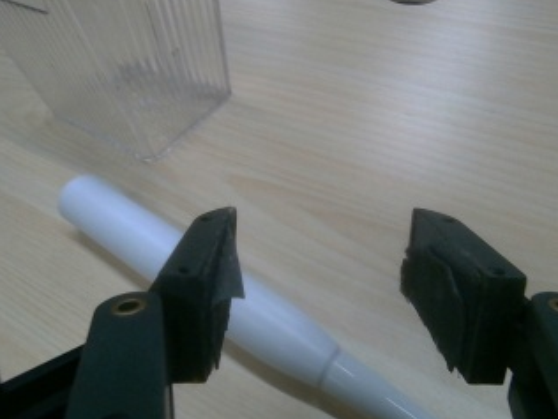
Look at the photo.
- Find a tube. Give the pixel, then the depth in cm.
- (126, 227), 17 centimetres
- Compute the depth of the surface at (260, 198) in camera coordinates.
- 20 centimetres
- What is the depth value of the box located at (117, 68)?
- 18 centimetres
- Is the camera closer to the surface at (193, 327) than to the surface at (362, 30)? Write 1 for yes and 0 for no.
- 1
